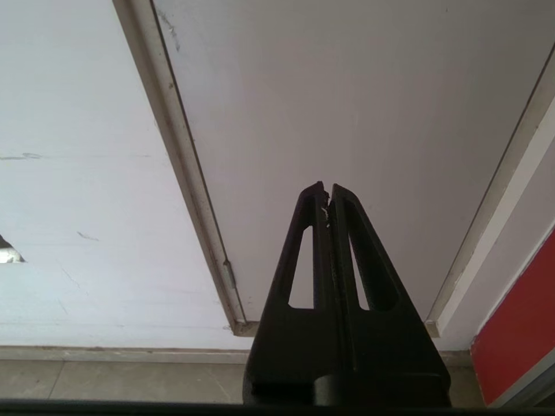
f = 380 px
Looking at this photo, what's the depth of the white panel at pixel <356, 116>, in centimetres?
55.7 centimeters
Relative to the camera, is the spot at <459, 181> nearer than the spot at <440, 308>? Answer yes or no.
Yes
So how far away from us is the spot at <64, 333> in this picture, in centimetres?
110.4 centimeters
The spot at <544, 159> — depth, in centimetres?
55.2 centimeters
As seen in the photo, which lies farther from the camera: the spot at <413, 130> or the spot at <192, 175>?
The spot at <192, 175>
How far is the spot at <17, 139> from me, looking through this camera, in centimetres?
58.8 centimeters
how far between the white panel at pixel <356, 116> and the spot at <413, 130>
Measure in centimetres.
9.3 centimeters
